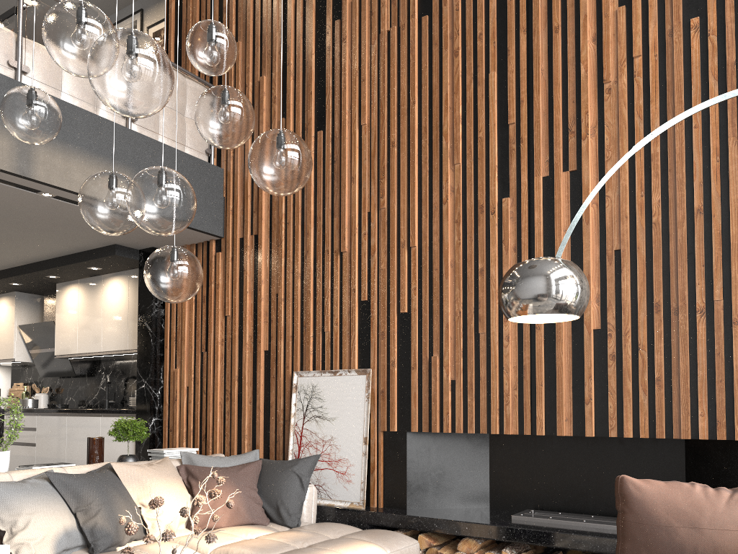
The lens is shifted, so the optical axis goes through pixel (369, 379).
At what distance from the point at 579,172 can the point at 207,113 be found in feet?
7.79

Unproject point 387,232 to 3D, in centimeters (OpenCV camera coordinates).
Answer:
(13, -107, 457)

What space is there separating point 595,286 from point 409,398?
4.70 ft

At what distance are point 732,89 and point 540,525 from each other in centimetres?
264

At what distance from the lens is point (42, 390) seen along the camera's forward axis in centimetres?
764

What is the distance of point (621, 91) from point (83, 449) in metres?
5.60

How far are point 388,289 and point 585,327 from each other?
4.75 feet

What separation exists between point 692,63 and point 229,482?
373cm

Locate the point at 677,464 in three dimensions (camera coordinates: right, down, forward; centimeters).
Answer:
(189, 52, 387)

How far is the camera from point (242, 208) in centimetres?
538

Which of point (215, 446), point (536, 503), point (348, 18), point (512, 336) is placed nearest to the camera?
point (512, 336)

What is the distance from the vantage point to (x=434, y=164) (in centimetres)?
436

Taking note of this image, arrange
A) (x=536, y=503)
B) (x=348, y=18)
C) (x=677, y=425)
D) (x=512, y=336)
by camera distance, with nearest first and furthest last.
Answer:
(x=677, y=425)
(x=512, y=336)
(x=536, y=503)
(x=348, y=18)

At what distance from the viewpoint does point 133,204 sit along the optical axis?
2.14m

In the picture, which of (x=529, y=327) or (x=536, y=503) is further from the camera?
(x=536, y=503)

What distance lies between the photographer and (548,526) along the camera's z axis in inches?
150

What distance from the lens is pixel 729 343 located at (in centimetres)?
335

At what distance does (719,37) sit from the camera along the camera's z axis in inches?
135

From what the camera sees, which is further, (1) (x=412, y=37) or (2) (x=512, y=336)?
(1) (x=412, y=37)

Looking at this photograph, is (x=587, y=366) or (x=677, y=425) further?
(x=587, y=366)

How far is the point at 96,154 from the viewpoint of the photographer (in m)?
4.47

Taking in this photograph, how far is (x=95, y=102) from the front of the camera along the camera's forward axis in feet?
15.0

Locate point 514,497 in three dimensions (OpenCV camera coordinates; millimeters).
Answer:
(1021, 826, 4435)
